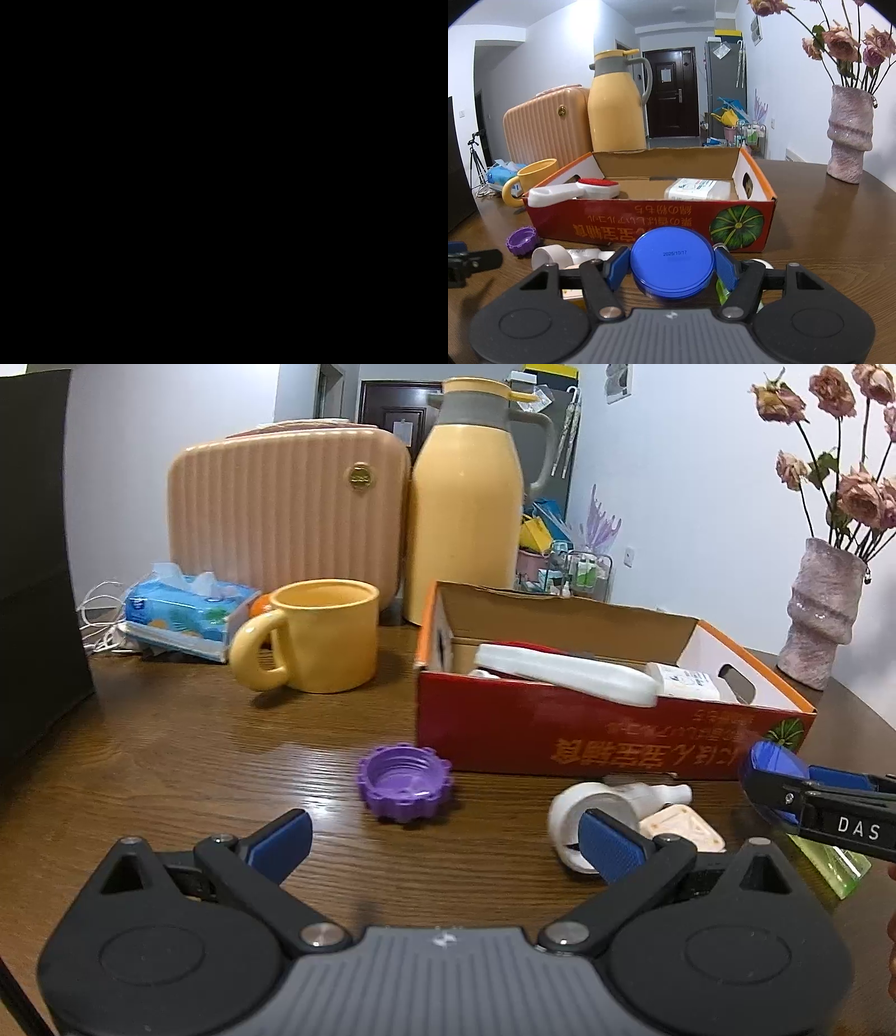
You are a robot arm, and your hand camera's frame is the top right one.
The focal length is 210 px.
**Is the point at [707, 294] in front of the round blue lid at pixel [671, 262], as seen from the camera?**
No.

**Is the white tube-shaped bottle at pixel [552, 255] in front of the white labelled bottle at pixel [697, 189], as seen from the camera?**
Yes.

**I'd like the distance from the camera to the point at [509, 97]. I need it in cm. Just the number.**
244.4

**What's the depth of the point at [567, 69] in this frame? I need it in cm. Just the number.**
221.3

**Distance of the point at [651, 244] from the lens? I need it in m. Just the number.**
0.143

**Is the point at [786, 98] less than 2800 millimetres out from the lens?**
Yes.

